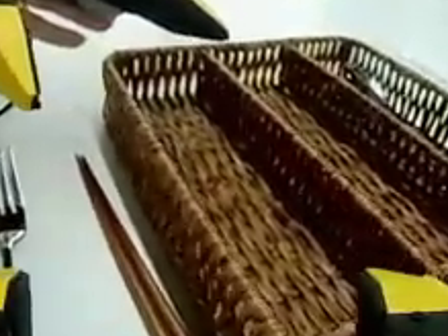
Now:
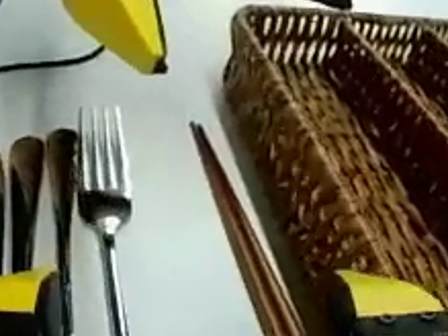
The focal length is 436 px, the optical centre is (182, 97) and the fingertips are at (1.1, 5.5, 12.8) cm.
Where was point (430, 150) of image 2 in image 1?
[286, 153]
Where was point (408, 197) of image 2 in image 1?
[271, 194]
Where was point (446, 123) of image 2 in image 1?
[311, 127]
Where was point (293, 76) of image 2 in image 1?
[168, 107]
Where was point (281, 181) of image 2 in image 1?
[147, 191]
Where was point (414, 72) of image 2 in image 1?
[284, 88]
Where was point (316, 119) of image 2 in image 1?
[185, 140]
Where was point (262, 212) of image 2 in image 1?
[137, 219]
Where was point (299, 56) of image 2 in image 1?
[172, 89]
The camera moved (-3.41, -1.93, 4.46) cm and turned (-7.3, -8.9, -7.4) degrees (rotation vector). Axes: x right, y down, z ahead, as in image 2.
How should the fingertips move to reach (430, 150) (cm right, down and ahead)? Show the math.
In image 1: (286, 153)
Lens distortion: too large to triangulate
Depth ≈ 20.6 cm
Right of the camera ≈ 13.4 cm
Down from the camera ≈ 2.8 cm
Offset = (right, down, depth) − fingertips = (13.4, 2.8, 20.6) − (1.1, 5.5, 12.8) = (12.3, -2.7, 7.8) cm
Between the fingers? no
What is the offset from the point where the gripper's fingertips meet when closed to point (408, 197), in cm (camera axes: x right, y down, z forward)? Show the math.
In image 1: (271, 194)
Lens distortion: too large to triangulate
Depth ≈ 21.4 cm
Right of the camera ≈ 12.5 cm
Down from the camera ≈ 5.6 cm
Offset = (right, down, depth) − fingertips = (12.5, 5.6, 21.4) − (1.1, 5.5, 12.8) = (11.4, 0.1, 8.6) cm
Between the fingers? no
